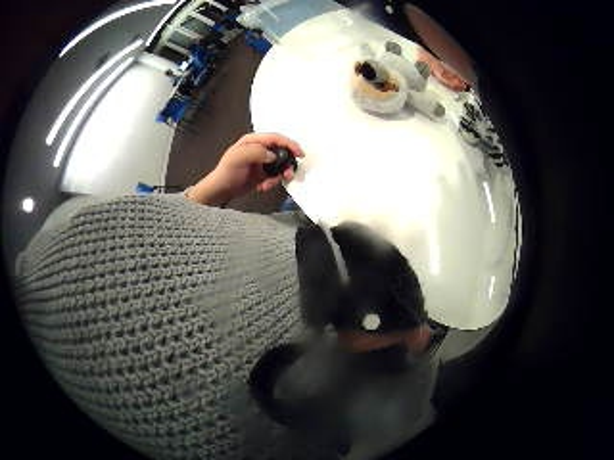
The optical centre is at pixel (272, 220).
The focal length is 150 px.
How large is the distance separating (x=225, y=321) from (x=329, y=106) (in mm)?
304

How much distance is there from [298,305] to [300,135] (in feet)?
0.795

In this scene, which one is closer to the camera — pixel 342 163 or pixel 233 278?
pixel 233 278

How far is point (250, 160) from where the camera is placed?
0.197 m

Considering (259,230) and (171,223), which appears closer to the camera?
(171,223)

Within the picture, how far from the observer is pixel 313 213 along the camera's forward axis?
0.200m

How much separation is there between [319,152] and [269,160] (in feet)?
0.248

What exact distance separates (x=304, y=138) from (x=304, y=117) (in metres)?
0.048

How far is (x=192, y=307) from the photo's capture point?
70 mm

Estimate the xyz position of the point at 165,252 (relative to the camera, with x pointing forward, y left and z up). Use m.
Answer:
(0.085, 0.071, -0.021)

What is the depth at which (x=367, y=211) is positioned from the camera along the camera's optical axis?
15.6 centimetres

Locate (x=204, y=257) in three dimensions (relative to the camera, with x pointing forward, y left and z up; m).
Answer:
(0.102, 0.050, -0.028)

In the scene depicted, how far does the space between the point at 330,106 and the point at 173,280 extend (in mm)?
299

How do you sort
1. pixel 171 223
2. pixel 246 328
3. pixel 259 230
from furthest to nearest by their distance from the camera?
pixel 259 230, pixel 171 223, pixel 246 328

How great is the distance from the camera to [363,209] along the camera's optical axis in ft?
0.523

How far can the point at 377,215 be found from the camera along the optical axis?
148 millimetres

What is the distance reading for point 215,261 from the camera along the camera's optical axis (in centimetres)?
10.5

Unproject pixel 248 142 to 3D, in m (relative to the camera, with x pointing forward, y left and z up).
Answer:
(0.206, 0.036, 0.116)

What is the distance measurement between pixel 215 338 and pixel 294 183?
8.29 inches

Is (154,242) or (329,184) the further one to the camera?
(329,184)

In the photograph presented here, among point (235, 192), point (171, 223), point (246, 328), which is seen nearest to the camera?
point (246, 328)

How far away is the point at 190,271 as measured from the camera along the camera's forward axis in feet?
0.285

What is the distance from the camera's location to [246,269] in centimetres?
11.3
